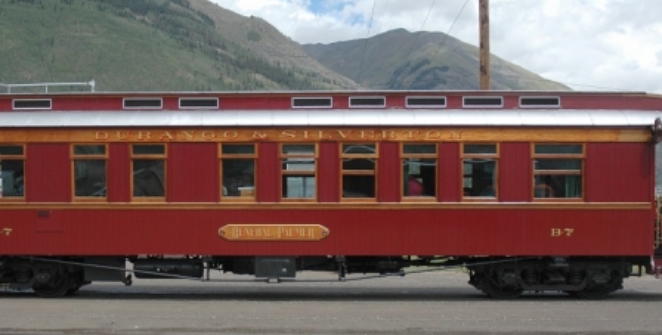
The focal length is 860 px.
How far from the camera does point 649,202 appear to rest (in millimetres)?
16158

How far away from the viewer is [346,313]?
14.1 m

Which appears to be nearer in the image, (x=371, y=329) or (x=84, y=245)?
(x=371, y=329)

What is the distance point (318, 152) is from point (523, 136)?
3800 millimetres

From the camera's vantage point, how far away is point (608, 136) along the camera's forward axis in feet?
53.0

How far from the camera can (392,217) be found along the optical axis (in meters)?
16.0

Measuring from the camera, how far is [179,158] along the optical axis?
1595cm

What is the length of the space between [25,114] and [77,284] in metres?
3.46

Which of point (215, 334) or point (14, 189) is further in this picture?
point (14, 189)

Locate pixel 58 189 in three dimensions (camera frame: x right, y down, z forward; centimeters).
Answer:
(-518, 42, 1603)

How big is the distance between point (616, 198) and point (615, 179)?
1.17 ft

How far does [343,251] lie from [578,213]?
4385 mm

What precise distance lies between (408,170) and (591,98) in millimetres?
3780

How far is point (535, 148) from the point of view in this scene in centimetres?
1606

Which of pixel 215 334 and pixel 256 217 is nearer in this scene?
pixel 215 334

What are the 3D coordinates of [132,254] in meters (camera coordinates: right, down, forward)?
(-3.76, 1.65, 16.06)

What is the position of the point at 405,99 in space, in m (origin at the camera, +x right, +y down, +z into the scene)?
(1.42, -1.30, 16.44)

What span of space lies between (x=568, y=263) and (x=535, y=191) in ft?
4.89

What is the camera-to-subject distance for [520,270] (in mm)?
16357

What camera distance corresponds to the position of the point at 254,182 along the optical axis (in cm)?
1598

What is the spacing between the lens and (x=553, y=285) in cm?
1636
